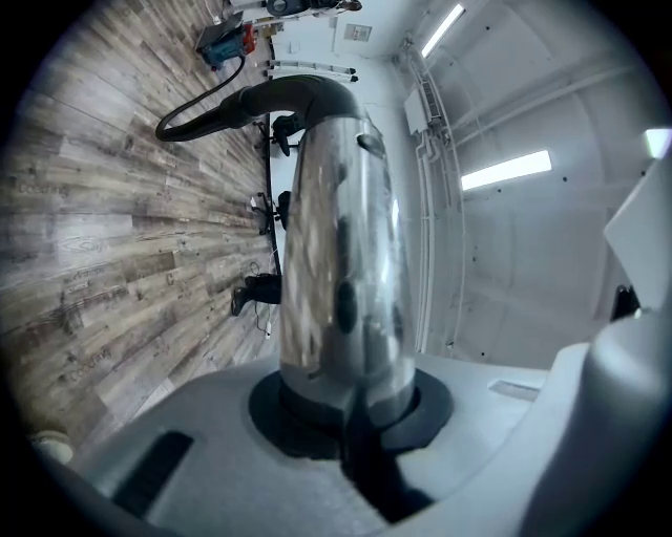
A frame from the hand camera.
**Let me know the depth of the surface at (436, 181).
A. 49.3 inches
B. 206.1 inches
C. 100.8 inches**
C

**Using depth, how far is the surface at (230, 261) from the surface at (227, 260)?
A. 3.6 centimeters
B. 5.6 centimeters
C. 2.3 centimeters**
B

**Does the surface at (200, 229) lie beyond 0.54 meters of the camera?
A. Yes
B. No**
A

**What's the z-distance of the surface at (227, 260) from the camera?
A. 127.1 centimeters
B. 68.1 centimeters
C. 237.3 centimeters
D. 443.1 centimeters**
A

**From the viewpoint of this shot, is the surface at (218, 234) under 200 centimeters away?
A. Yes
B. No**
A

